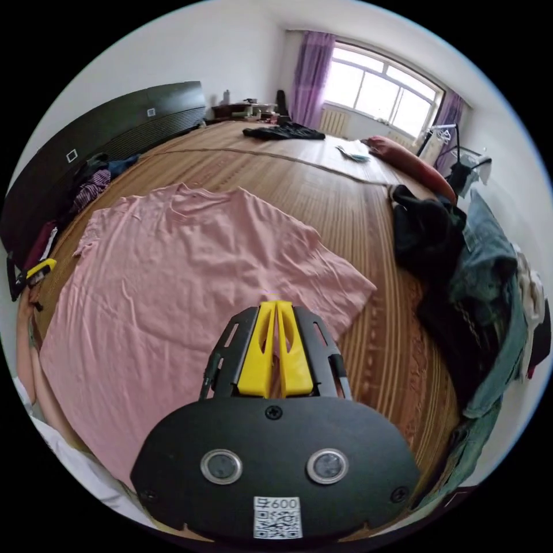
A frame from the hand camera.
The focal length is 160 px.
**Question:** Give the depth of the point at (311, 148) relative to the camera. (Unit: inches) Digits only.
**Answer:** 31.9

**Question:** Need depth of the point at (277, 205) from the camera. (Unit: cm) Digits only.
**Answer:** 45.3

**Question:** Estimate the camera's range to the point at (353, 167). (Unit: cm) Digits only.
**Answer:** 71.0

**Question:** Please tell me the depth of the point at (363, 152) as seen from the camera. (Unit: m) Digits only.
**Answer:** 0.935

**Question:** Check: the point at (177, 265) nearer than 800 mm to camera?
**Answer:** Yes

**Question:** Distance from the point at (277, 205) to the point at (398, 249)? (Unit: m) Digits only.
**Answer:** 0.373

